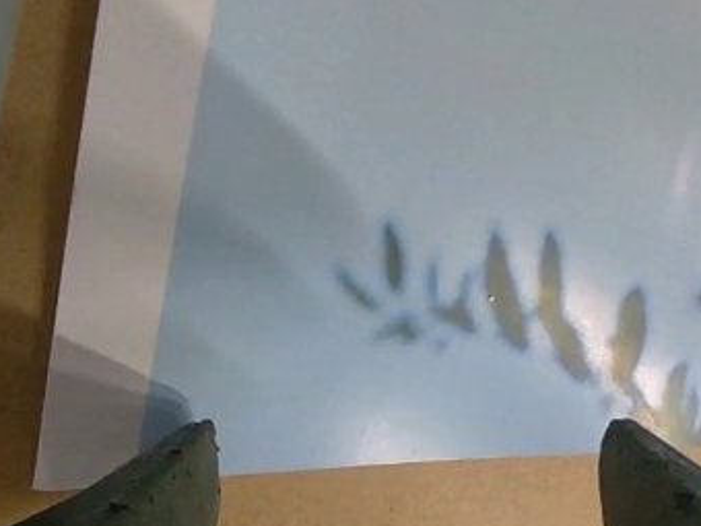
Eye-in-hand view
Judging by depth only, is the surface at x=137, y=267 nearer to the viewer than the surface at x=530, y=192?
Yes.
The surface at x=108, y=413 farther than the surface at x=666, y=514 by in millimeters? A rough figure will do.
41 millimetres.
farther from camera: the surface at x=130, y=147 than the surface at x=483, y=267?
No.
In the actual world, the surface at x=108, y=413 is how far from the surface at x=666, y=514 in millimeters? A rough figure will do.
88 millimetres.
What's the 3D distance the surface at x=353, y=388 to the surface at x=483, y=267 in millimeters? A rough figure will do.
35 millimetres.
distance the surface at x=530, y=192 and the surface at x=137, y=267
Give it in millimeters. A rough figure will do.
78 millimetres.
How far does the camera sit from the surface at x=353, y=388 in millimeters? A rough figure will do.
167 millimetres.
